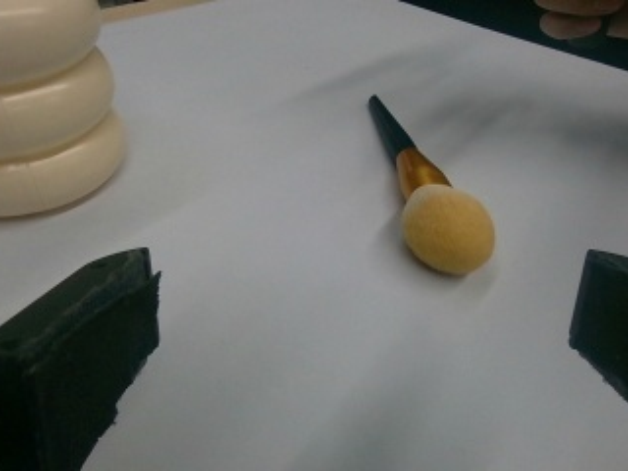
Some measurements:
### camera to the surface at x=377, y=354 distance pls
Round it. Answer in a sentence.
In this image, the depth of the surface at x=377, y=354 is roughly 19 centimetres.

### What distance separates the surface at x=287, y=214 from the camera? Round it. Answer in a sentence.
The range from the camera to the surface at x=287, y=214 is 24 centimetres.

### Calculate the distance from the surface at x=195, y=209 to the surface at x=377, y=354. Round it. Answer in a sentence.
The surface at x=195, y=209 and the surface at x=377, y=354 sit about 13 centimetres from each other.

### Depth check: which is nearer the camera, the surface at x=22, y=346 or the surface at x=281, y=330? Answer in a sentence.
Checking the surface at x=22, y=346 against the surface at x=281, y=330, the one with less depth is the surface at x=22, y=346.

